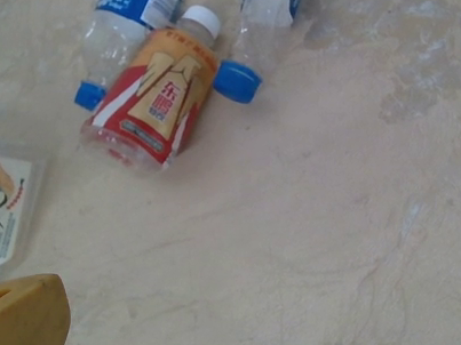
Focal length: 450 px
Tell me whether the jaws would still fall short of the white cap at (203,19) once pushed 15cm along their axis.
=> Yes.
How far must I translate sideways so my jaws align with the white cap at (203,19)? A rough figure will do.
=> 7cm to the left.
